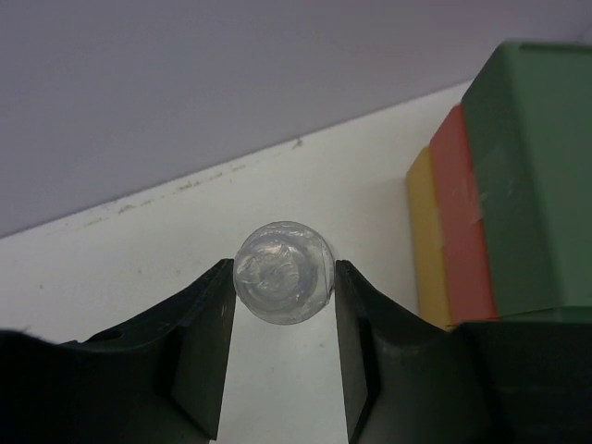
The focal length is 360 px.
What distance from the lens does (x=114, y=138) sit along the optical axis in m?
0.347

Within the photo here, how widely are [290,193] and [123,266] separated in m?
0.214

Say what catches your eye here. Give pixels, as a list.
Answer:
- small clear round bottle [283, 273]

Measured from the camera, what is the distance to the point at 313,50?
354 millimetres

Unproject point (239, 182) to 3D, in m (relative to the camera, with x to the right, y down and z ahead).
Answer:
(-0.075, -0.056, 0.457)

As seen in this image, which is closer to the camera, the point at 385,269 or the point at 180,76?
the point at 180,76

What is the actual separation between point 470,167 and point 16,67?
0.360 meters

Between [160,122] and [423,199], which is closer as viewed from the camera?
[160,122]

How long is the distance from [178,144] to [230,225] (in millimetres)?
109

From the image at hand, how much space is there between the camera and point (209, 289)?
10.7 cm

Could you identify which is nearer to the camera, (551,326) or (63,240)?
(551,326)

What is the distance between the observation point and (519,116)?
0.829 feet

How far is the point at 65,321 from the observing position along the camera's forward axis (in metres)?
0.385

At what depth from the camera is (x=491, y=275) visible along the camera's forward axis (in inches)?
10.91

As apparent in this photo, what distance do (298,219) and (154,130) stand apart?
189mm

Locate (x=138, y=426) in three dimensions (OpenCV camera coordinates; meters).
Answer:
(-0.029, 0.036, 0.064)

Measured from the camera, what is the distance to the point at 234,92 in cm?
36.1

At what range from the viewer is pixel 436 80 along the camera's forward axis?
1.641ft
